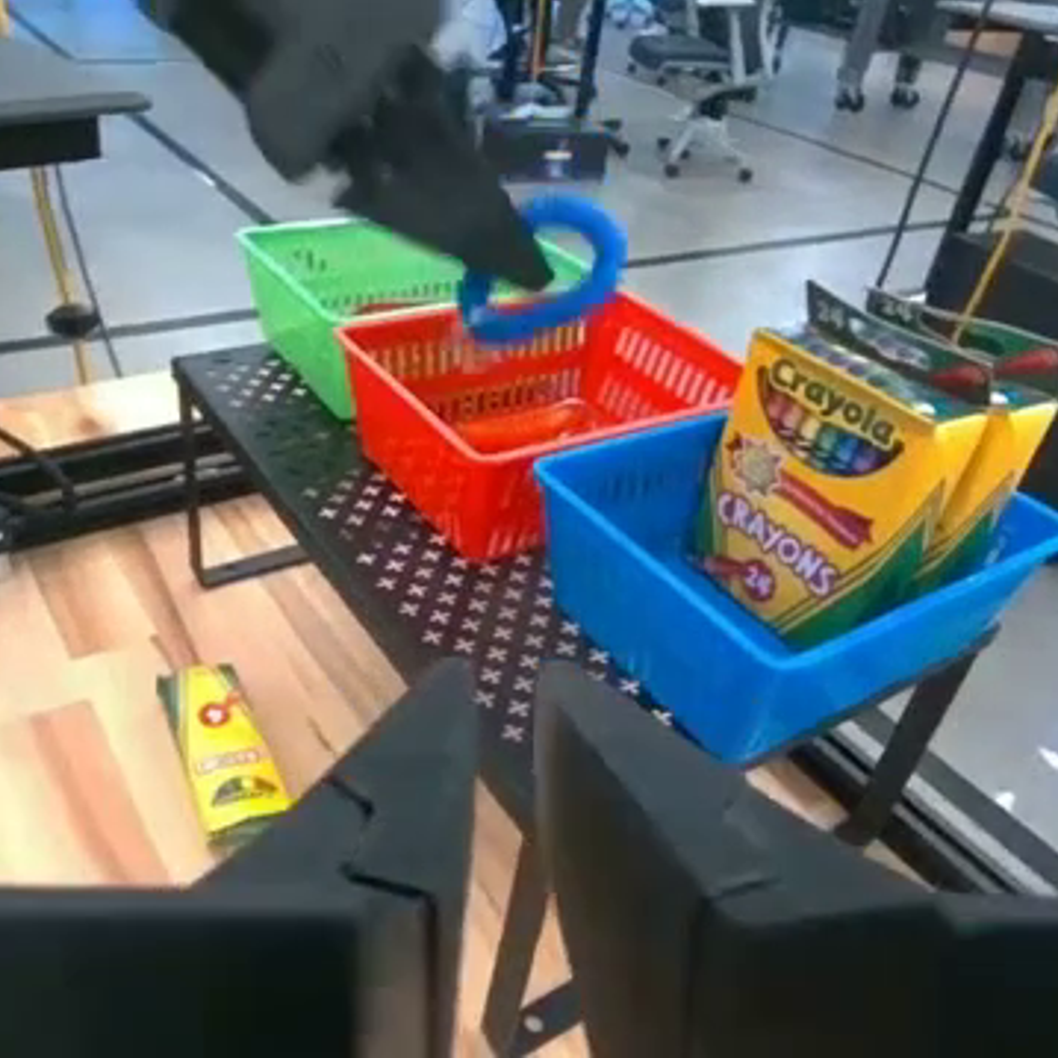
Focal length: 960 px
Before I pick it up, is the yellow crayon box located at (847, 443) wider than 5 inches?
No.
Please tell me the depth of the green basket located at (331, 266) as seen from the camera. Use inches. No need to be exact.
20 inches.
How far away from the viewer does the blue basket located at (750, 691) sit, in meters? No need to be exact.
0.26 meters.
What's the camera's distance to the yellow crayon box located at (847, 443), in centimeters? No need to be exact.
30 centimeters.
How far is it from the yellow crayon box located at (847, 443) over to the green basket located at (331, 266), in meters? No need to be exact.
0.29 meters.
